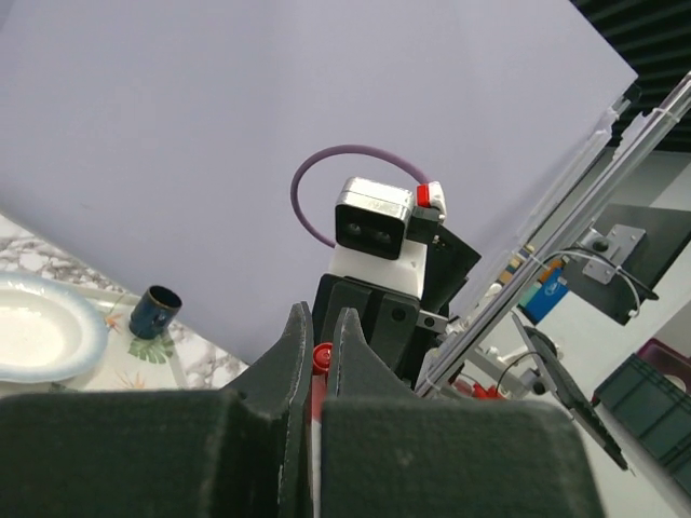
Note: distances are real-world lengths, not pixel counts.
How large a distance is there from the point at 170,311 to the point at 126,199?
27.5 cm

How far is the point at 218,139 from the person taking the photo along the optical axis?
800 mm

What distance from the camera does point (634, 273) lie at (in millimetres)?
703

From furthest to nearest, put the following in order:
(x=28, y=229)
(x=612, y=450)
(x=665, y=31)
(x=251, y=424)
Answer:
(x=665, y=31) > (x=28, y=229) > (x=612, y=450) > (x=251, y=424)

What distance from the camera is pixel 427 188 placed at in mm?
253

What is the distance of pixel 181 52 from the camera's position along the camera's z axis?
2.481 ft

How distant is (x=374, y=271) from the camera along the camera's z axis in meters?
0.255

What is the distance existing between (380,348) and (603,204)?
0.730 m

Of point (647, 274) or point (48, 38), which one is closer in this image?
point (647, 274)

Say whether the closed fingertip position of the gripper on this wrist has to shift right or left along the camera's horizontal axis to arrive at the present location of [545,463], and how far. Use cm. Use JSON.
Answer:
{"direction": "right", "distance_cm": 2.1}

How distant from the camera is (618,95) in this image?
82.0cm

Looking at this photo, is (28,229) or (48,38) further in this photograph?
(28,229)

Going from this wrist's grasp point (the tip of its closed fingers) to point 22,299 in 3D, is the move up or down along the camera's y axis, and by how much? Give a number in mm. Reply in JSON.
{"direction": "down", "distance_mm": 32}

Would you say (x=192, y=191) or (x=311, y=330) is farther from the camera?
(x=192, y=191)

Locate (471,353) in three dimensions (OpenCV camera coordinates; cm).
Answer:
(25.9, 18.8, 89.1)

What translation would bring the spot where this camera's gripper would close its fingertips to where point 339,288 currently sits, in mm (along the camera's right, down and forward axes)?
(1, -5, 91)

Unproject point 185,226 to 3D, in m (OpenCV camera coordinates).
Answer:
(-0.327, -0.076, 0.845)

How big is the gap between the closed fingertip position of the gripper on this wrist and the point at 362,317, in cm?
9.1

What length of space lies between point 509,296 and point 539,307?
3.140 metres

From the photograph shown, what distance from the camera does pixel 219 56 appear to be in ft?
2.488

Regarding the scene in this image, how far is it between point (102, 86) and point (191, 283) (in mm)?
403

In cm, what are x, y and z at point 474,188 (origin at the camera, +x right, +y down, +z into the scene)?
(25.7, -15.4, 85.9)

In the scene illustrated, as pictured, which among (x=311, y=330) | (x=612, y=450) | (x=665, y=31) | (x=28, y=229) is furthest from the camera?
(x=665, y=31)

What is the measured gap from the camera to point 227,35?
74.9cm

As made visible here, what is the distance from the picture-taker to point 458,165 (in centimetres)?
83.8

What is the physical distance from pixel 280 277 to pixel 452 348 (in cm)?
38.7

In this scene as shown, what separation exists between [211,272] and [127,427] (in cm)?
87.9
